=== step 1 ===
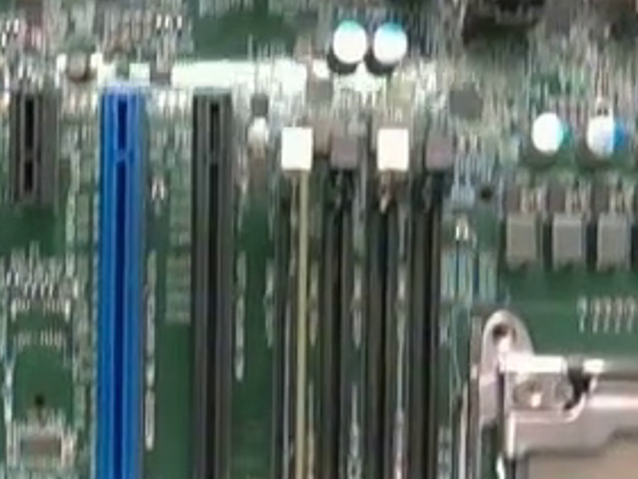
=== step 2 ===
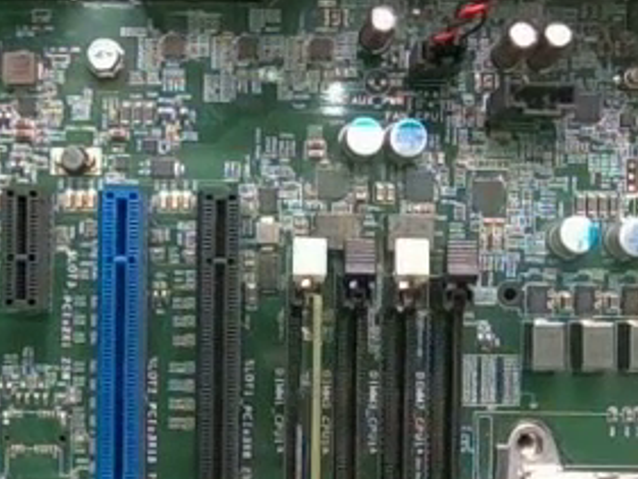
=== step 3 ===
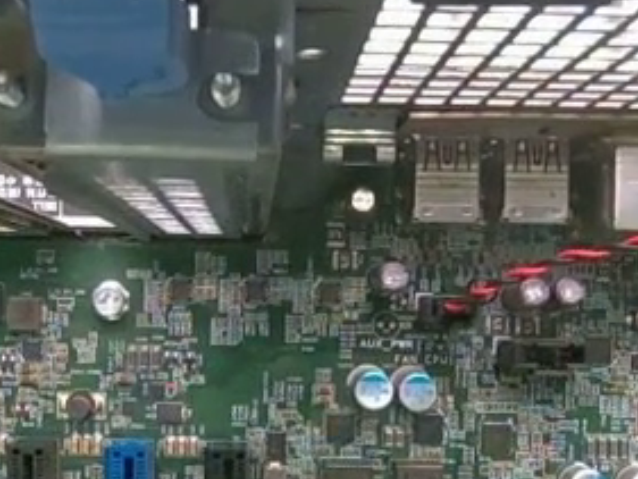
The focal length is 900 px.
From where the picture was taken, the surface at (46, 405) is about 7.4in away.
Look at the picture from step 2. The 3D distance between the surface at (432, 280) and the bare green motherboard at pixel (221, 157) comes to 2.1in.
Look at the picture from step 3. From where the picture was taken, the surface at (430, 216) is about 7.1in away.
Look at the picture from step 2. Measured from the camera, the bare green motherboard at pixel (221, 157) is 7.7in away.
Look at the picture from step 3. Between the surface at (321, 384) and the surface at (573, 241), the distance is 2.4in.
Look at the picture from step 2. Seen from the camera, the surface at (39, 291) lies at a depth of 7.2in.
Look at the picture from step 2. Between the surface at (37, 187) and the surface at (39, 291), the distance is 0.9in.
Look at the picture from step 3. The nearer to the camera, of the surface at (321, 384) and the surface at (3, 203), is the surface at (3, 203).
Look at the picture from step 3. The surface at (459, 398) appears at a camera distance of 7.6in.
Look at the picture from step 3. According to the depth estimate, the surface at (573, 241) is 7.7in from the camera.
